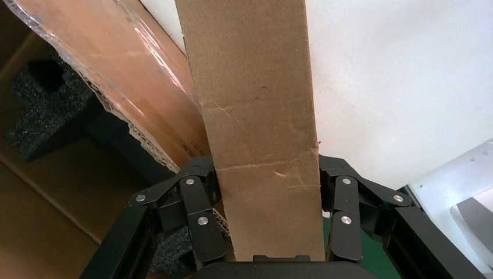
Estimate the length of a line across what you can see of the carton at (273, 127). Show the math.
Actual span ≈ 5.3 cm
Endpoints: (207, 134), (315, 124)
Span in the image = √((315 - 207)² + (134 - 124)²) = 108 px
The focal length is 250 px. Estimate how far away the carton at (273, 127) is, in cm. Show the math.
Depth = focal length × actual span / span in the image = 250 × 5.3 / 108 = 12.3 cm
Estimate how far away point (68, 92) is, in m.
0.313
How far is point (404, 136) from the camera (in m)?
0.397
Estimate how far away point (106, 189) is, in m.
0.450
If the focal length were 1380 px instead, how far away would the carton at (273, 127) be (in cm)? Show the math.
Depth = focal length × actual span / span in the image = 1380 × 5.3 / 108 = 67.7 cm
